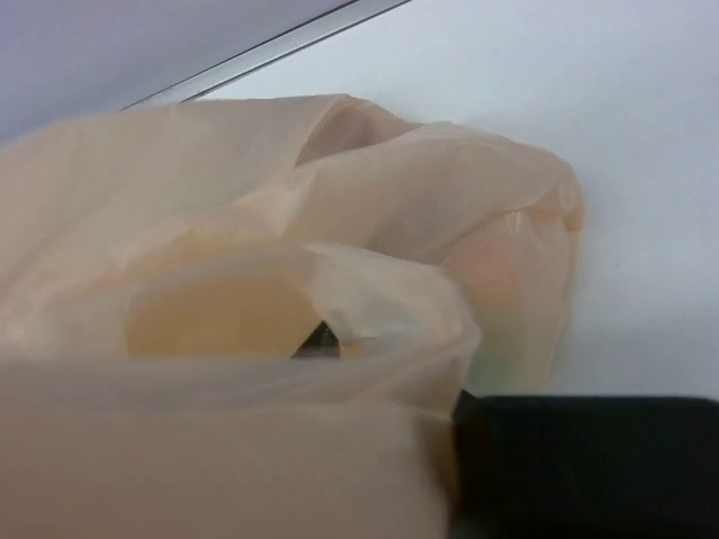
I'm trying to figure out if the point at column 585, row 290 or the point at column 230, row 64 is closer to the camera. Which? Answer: point at column 585, row 290
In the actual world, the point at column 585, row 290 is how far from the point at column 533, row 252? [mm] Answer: 50
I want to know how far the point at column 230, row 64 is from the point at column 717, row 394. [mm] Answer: 443
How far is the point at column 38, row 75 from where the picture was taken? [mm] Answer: 410
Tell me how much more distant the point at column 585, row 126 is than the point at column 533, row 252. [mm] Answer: 39
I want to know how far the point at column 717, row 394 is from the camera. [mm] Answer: 243
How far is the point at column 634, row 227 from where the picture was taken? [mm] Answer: 275
